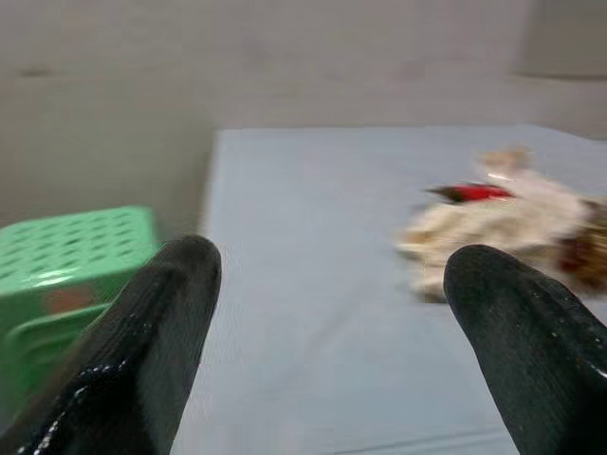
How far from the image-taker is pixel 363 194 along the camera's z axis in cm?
45.3

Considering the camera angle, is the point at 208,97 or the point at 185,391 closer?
the point at 185,391

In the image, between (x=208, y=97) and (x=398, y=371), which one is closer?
(x=398, y=371)

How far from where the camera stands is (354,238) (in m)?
0.347

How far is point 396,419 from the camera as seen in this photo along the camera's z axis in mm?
182

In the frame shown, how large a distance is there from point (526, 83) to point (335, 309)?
955 mm

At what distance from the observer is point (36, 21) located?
31.32 inches

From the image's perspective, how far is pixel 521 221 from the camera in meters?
0.286

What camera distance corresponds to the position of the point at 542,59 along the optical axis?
92.3 cm

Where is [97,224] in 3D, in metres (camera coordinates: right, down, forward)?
(-0.406, -0.006, 0.743)

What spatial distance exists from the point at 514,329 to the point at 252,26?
88.4cm

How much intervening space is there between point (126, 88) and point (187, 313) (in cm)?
89.1

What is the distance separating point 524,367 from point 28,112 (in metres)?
1.016

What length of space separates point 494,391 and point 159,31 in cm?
92.4

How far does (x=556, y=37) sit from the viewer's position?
0.908 m

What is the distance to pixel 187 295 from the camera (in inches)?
3.00

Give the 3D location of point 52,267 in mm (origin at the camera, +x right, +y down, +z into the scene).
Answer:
(-387, 62, 583)

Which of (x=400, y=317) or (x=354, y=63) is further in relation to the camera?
(x=354, y=63)

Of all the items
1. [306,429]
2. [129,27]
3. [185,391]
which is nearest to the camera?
[185,391]

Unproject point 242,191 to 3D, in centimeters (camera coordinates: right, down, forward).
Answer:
(-7.7, -4.4, 46.6)

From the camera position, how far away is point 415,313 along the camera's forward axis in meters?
0.251

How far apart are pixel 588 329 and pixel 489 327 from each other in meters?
0.022

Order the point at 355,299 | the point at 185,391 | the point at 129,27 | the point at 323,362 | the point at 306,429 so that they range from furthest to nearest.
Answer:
1. the point at 129,27
2. the point at 355,299
3. the point at 323,362
4. the point at 306,429
5. the point at 185,391
